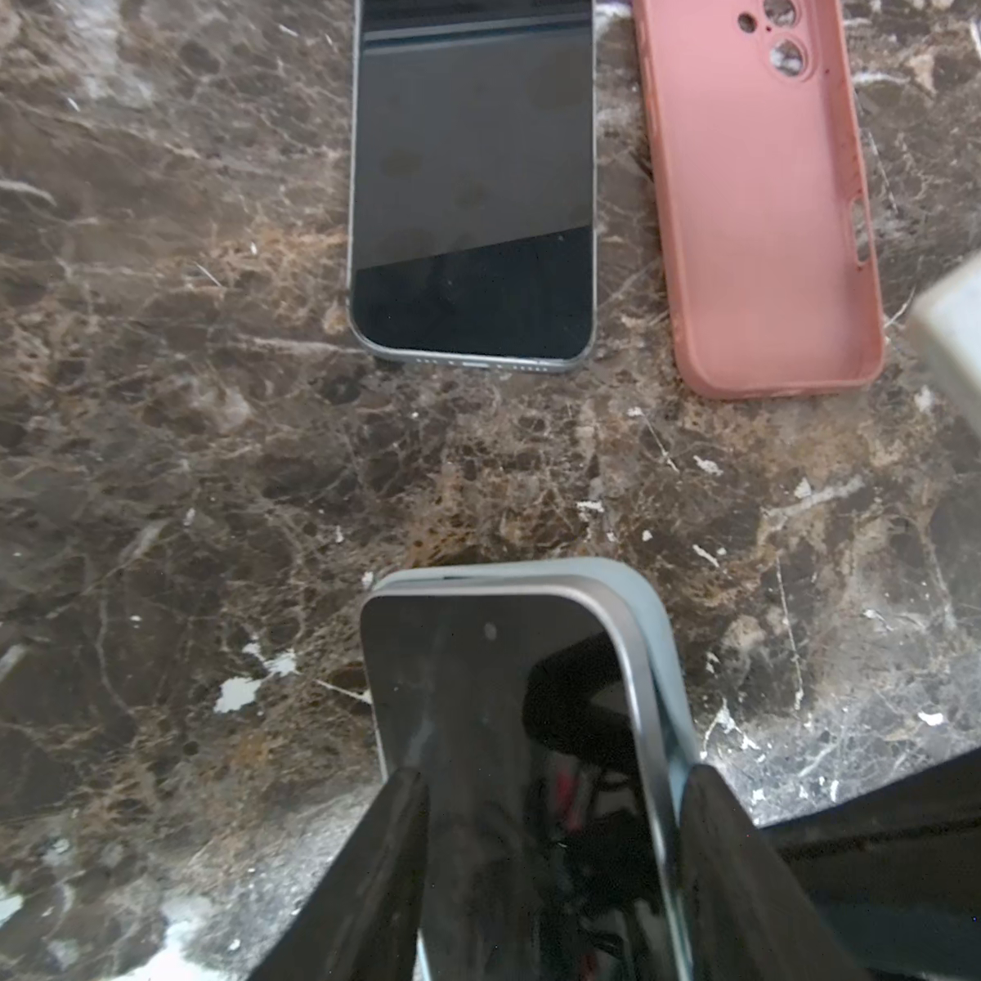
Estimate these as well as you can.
Does the pink case seen at (x=760, y=175) lie on the left-hand or right-hand side of the gripper? Answer in a sentence.
I'm going with right.
How far is the phone seen at (x=471, y=161) displaced sideways from the gripper fingers? Tell me briefly.
Close to 0.021 m left.
How big a vertical shift, in the end effector's frame, aims the gripper at the pink case seen at (x=760, y=175)? Answer in a sentence.
It's 0.094 m up.
